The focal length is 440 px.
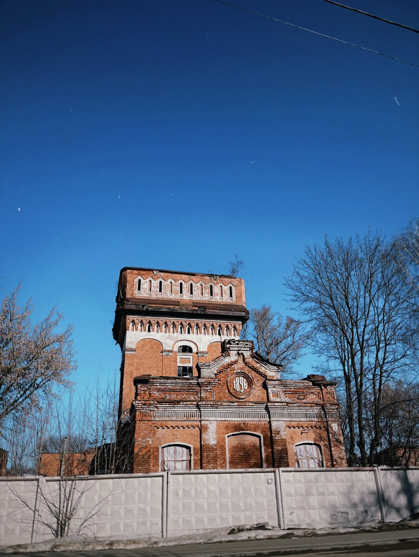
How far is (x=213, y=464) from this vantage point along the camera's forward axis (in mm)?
16484

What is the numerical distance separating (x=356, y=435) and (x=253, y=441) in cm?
510

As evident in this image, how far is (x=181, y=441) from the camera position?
1672cm

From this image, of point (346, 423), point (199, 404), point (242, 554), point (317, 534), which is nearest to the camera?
point (242, 554)

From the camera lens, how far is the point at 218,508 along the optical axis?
10281 millimetres

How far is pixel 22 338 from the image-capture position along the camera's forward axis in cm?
2045

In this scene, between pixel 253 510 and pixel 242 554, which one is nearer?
pixel 242 554

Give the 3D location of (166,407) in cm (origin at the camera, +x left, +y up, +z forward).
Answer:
(167, -507, 1702)

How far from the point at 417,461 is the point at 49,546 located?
838 inches

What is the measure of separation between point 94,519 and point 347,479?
636 cm

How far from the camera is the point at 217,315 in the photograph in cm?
2847

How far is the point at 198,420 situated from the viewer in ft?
55.9

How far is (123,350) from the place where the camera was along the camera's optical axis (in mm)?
27031

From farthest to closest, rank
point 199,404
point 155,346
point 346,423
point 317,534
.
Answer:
1. point 155,346
2. point 346,423
3. point 199,404
4. point 317,534

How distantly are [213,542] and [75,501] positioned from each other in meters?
3.25

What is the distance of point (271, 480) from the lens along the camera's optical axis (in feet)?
35.3

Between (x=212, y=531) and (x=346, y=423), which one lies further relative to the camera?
(x=346, y=423)

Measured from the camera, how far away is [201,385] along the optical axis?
57.9ft

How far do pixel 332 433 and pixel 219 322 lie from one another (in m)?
12.1

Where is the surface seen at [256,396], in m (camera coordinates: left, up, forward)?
(-1.92, -4.87, 17.98)

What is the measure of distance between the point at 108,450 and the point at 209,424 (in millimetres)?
4972

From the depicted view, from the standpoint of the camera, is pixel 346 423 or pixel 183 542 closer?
pixel 183 542

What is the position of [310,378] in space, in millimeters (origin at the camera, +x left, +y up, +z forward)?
(-4494, -4463, 19375)
